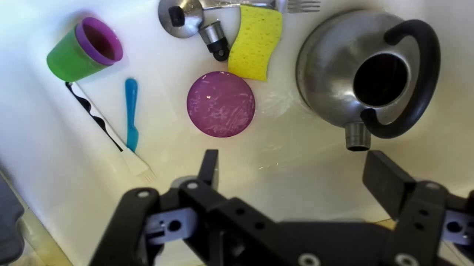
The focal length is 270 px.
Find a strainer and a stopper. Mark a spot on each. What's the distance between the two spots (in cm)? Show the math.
Strainer: at (181, 19), depth ≈ 42.7 cm
Stopper: at (215, 39), depth ≈ 44.8 cm
Difference across the image ≈ 5.7 cm
Depth difference = 44.8 − 42.7 = 2.1 cm
Distance = √(difference across the image² + depth difference²) = √(5.7² + 2.1²) = 6.1 cm
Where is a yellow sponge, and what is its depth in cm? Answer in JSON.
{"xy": [255, 42], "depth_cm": 45.8}
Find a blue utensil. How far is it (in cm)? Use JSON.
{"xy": [131, 115], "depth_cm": 52.7}
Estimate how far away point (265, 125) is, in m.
0.532
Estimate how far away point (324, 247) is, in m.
0.084
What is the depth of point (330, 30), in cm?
41.4
